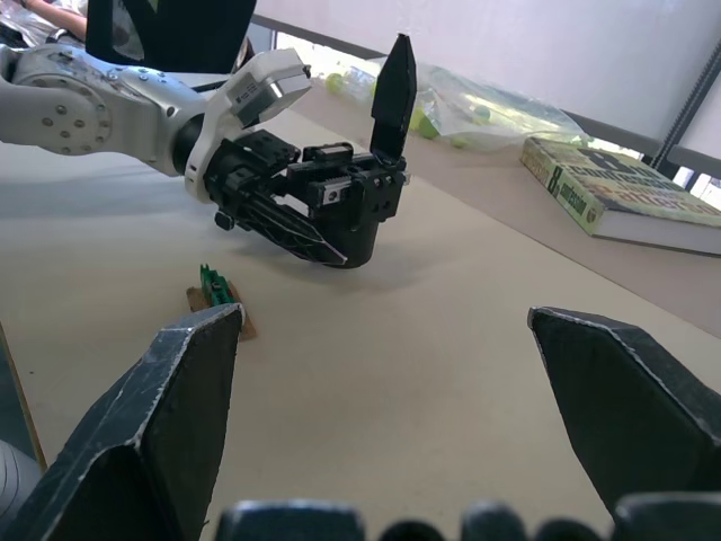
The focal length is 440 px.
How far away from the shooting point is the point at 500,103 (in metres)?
0.70

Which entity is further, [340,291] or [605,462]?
[340,291]

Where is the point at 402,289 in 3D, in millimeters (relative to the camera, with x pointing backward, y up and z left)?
(-296, -14, -28)

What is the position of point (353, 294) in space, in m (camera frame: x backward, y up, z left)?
(-0.280, -0.017, 0.005)

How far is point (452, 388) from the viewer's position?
225 mm

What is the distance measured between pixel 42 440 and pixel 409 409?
14.9 centimetres

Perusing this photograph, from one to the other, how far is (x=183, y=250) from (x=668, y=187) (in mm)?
556

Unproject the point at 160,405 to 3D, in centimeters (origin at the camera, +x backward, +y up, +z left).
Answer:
(-6.2, -1.9, 2.8)

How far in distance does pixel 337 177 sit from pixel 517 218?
25.0 cm

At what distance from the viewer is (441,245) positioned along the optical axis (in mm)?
360

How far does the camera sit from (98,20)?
106.1cm

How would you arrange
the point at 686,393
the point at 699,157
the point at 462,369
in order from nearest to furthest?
the point at 686,393 → the point at 462,369 → the point at 699,157

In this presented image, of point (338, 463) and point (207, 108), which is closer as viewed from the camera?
point (338, 463)

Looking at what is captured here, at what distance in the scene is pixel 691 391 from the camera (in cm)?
6.3

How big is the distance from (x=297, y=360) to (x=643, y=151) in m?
0.89

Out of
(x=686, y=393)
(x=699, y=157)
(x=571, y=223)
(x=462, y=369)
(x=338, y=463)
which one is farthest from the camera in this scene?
(x=699, y=157)

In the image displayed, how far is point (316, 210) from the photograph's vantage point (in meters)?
0.26

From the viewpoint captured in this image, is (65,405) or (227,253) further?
(227,253)

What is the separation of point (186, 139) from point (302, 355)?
16.5 centimetres

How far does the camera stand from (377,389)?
0.21 m

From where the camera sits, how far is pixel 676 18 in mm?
776

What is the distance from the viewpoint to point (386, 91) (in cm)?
25.7

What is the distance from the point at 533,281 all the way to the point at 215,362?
299 mm
